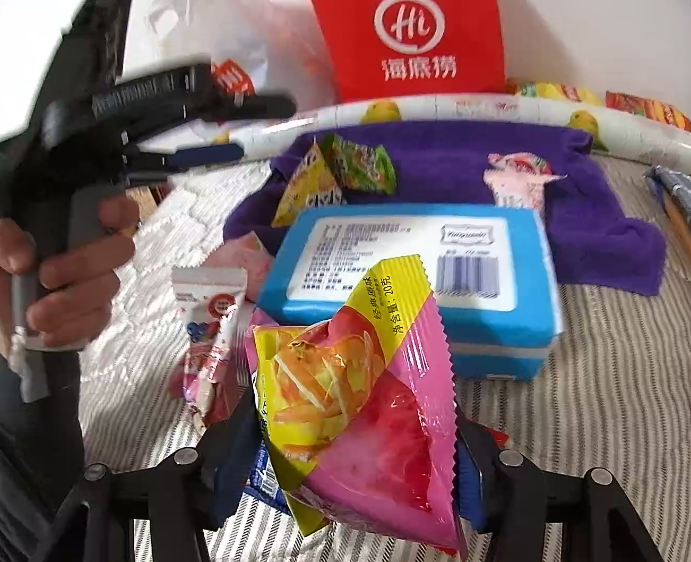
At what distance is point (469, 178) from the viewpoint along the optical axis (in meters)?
0.295

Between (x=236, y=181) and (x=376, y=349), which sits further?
(x=236, y=181)

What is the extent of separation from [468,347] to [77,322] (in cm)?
19.7

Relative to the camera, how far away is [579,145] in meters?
0.252

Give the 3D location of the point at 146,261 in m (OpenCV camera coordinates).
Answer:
(-0.248, -0.029, 0.355)

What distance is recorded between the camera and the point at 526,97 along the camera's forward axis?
301 millimetres

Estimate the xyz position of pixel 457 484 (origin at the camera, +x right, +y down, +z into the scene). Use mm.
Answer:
(31, 55, 73)

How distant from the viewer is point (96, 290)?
0.131 m

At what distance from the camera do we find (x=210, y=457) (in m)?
0.070

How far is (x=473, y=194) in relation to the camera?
27.6cm

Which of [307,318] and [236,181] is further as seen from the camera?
[236,181]

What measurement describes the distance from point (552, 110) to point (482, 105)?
87mm

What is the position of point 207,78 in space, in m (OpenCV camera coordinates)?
(-0.056, -0.085, 0.107)

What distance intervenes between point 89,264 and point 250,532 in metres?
0.166

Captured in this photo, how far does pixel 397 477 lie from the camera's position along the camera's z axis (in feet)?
0.259

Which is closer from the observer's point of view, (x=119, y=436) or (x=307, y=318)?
(x=307, y=318)

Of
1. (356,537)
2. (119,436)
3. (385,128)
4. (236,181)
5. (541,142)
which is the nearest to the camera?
(356,537)

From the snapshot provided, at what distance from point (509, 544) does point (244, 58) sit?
1.627ft

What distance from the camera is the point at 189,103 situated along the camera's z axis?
0.360ft

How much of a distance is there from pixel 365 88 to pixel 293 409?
42.9cm

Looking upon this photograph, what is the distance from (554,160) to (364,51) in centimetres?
26.5

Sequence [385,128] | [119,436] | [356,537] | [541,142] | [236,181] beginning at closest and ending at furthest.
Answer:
[356,537] < [119,436] < [541,142] < [385,128] < [236,181]

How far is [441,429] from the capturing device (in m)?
0.083
